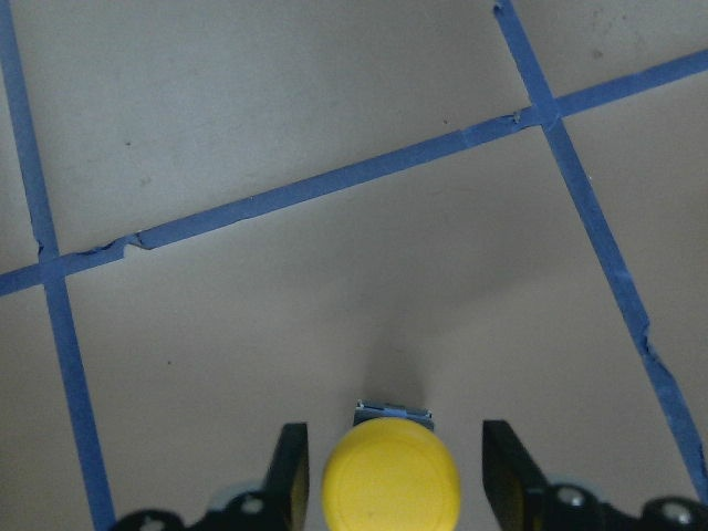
How far is it from the fingertips to the yellow cap at (392, 480)?

20 millimeters.

